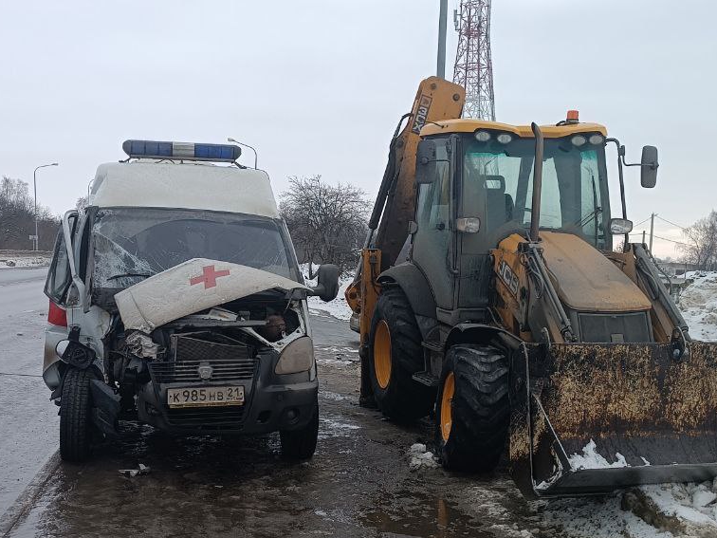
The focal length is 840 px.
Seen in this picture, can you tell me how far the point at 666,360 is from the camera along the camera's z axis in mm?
6149

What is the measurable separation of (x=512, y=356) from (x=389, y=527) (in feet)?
5.12

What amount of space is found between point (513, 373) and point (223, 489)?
7.84 ft

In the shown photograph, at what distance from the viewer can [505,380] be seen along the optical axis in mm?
6379

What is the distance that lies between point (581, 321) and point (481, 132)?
2246mm

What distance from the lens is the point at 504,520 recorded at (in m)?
5.80

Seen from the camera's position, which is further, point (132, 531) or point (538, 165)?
point (538, 165)

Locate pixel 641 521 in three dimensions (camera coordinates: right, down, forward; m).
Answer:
(1.86, 1.66, 5.47)

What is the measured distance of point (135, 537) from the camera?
5.19 m

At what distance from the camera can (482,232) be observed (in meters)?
7.72

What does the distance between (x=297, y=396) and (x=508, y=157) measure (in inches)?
123

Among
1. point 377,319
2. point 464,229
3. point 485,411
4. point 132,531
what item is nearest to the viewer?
point 132,531

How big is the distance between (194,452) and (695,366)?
4.26 metres

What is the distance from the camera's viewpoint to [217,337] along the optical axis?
21.7 feet

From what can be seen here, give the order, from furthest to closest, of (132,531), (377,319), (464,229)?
(377,319)
(464,229)
(132,531)

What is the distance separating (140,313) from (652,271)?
4.28 m

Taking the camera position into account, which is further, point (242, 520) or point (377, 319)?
point (377, 319)

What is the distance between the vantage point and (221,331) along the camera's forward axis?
6.63 metres

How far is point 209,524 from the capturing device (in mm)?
5513

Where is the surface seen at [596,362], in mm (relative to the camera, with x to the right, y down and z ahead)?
(1688, 672, 5985)

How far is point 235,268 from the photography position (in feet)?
22.9

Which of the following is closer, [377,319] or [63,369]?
[63,369]

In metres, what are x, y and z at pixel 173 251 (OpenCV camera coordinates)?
(-1.72, -0.15, 7.75)
